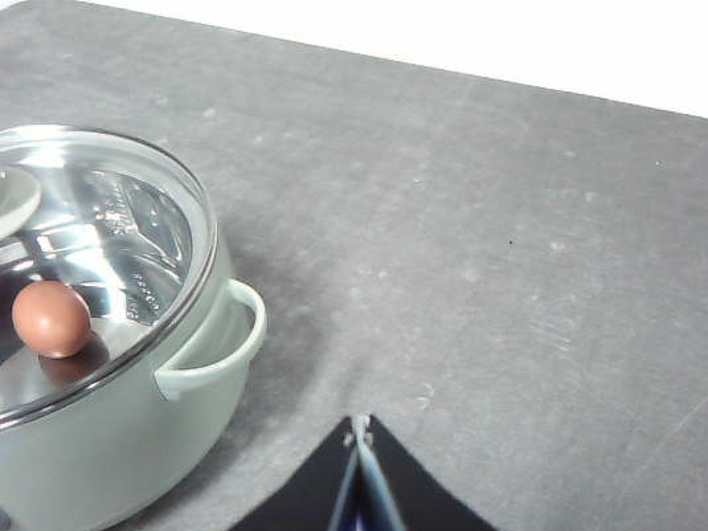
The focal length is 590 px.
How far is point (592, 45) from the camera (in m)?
0.671
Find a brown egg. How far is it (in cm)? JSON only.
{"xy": [50, 314], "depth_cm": 35.8}
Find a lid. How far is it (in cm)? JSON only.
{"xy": [115, 224], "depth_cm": 42.1}
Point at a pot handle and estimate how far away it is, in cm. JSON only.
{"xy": [174, 380], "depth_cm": 29.6}
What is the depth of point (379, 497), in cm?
9.6
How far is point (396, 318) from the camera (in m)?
0.476
